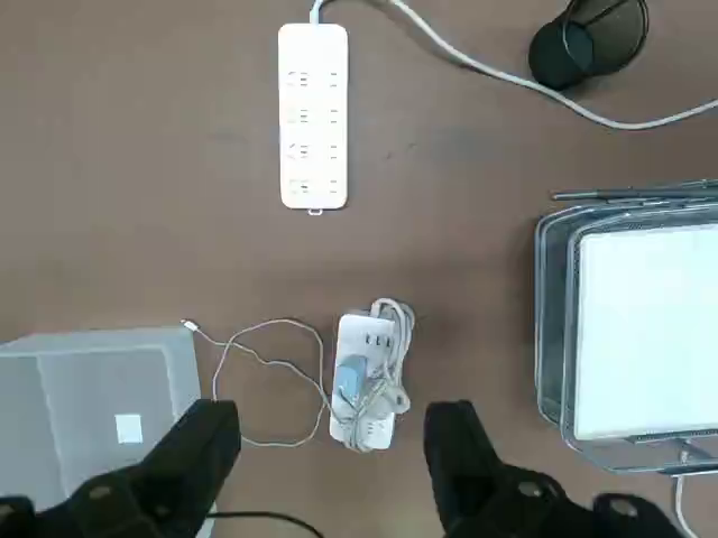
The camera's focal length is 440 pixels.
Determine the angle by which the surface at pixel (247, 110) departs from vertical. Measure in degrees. 90
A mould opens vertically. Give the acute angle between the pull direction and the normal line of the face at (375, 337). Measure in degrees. 17
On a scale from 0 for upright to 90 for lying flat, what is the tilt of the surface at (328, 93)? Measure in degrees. 89
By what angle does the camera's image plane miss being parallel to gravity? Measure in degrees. 79
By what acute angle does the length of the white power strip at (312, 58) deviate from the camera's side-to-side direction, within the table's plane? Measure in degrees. 90
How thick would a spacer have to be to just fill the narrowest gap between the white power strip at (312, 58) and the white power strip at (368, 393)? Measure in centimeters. 12.8
